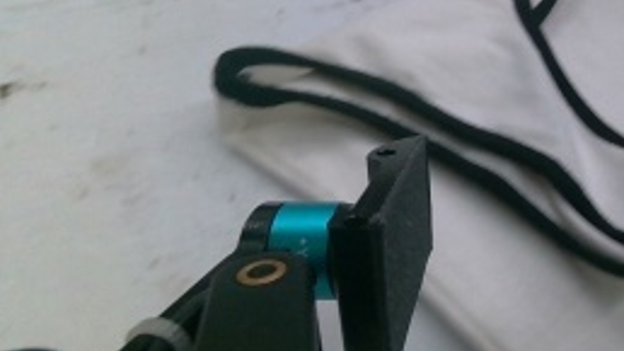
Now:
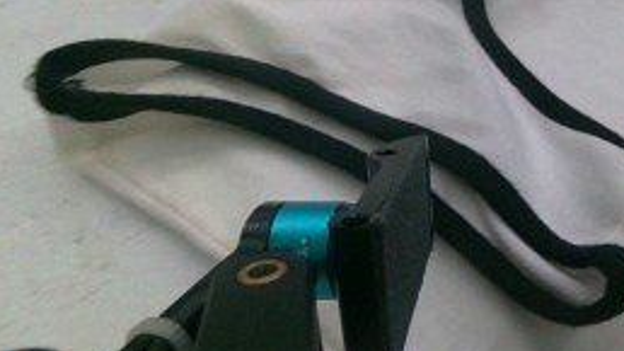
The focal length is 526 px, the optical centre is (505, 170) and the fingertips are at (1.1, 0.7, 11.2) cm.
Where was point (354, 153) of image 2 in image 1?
[446, 150]
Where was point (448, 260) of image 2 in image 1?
[529, 236]
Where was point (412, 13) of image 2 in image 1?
[489, 49]
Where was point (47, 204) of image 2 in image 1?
[206, 169]
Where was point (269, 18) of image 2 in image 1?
[382, 44]
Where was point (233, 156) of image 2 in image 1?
[354, 145]
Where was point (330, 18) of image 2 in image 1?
[427, 49]
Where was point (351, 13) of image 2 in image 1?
[443, 46]
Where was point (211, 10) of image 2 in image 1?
[340, 36]
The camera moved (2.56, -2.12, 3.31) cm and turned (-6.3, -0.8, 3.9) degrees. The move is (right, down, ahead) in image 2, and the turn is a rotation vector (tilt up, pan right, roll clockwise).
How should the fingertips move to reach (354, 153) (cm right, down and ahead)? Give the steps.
In image 1: (446, 150)
Lens distortion: small
Corrected for the turn = (446, 150) rotated by (6.3, 0.8, -3.9) degrees = (450, 96)
Shift in x = 450 - 354 = 96 px
Pixels from centre = 450 - 505 = -55 px
Depth = (focal length · move right - pixels from centre · move ahead) / shift = (526 · 2.56 - (-55) · 3.31) / 96 = (1346.56 - (-182.05)) / 96 = 1528.61 / 96 = 15.9 cm
Right of the camera = (x - centre x) · depth / focal length = (354 - 505) · 15.9 / 526 = -4.6 cm
Down from the camera = (y - centre y) · depth / focal length = (153 - 170) · 15.9 / 526 = -0.5 cm
From the fingertips = (right, down, depth) - fingertips = (-4.6, -0.5, 15.9) - (1.1, 0.7, 11.2) = (-5.7, -1.2, 4.7) cm
Between the fingers? no
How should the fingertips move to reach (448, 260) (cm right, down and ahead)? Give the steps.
In image 1: (529, 236)
Lens distortion: small
Corrected for the turn = (529, 236) rotated by (6.3, 0.8, -3.9) degrees = (539, 176)
Shift in x = 539 - 448 = 91 px
Pixels from centre = 539 - 505 = 34 px
Depth = (focal length · move right - pixels from centre · move ahead) / shift = (526 · 2.56 - 34 · 3.31) / 91 = (1346.56 - 112.54) / 91 = 1234.02 / 91 = 13.6 cm
Right of the camera = (x - centre x) · depth / focal length = (448 - 505) · 13.6 / 526 = -1.5 cm
Down from the camera = (y - centre y) · depth / focal length = (260 - 170) · 13.6 / 526 = 2.3 cm
From the fingertips = (right, down, depth) - fingertips = (-1.5, 2.3, 13.6) - (1.1, 0.7, 11.2) = (-2.6, 1.6, 2.4) cm
Between the fingers? no
